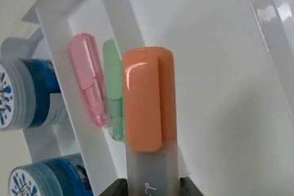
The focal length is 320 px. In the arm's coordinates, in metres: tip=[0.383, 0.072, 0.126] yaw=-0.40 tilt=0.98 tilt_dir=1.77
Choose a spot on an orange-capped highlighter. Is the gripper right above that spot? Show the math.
Orange-capped highlighter: at (149, 181)
Spot straight below the gripper: (242, 158)
Gap right in the image ≈ 0.011 m, after correcting for the viewing angle (in raw pixels, the point is left of the landing spot)
Gap up in the image ≈ 0.006 m, after correcting for the viewing angle (in raw pixels, the point is below the landing spot)
Image right, in the arm's axes = (cos(yaw), sin(yaw)) = (cos(-0.40), sin(-0.40)) = (0.921, -0.389)
Image up, in the arm's axes = (-sin(yaw), cos(yaw)) = (0.389, 0.921)
Move = gap right × image right + gap up × image up = 0.011 × (0.921, -0.389) + 0.006 × (0.389, 0.921) = (0.012, 0.001) m
Goal = tip + move = (0.383, 0.072) + (0.012, 0.001) = (0.395, 0.073) m
Length of the move = √(0.012² + 0.001²) = 0.012 m
Lined up (within 0.02 m)? 0.012 < 0.02, so yes
